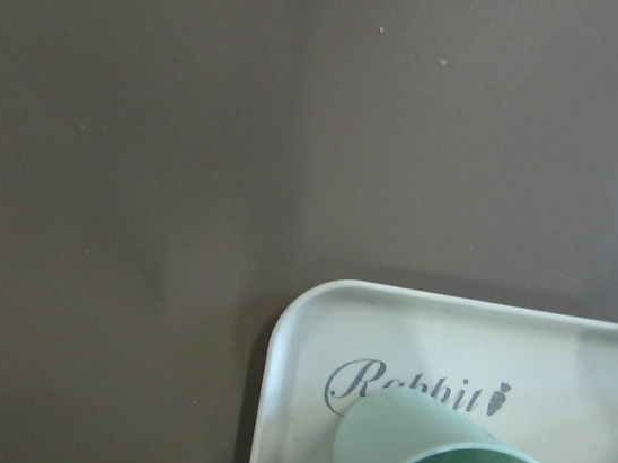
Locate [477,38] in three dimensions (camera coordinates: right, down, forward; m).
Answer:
(0.078, -0.089, 0.242)

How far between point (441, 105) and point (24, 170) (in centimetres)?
18.6

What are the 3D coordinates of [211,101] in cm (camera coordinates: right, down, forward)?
(-4.3, -5.7, 23.0)

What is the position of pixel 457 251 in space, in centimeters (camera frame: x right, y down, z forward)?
(6.9, 0.9, 24.5)

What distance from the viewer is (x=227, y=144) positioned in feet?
0.76

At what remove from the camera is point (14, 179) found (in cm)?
22.2

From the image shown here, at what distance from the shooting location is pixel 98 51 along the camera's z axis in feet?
0.73

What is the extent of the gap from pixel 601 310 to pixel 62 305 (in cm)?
25.0

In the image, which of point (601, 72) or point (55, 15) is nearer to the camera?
point (55, 15)

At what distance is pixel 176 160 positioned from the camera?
0.23 metres

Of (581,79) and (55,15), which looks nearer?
(55,15)

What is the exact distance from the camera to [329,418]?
24.0cm

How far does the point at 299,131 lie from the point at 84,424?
0.16 m

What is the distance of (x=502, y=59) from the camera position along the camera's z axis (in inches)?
9.61

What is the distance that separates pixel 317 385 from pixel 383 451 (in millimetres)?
56

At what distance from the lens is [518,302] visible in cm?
25.0

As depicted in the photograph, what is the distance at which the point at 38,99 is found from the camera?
222mm

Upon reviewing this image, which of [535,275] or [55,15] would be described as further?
[535,275]

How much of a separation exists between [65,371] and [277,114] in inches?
5.72

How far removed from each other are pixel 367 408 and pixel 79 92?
0.18m

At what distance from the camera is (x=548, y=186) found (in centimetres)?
24.9
